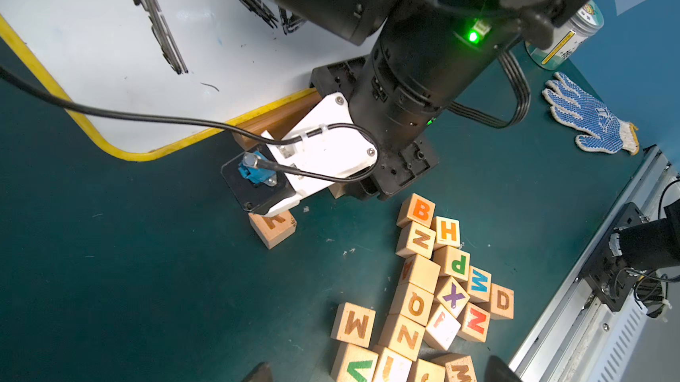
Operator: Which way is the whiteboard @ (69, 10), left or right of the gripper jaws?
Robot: left
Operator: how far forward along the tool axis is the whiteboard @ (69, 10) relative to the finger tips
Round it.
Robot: ~0.10 meters
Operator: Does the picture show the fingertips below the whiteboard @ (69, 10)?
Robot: yes
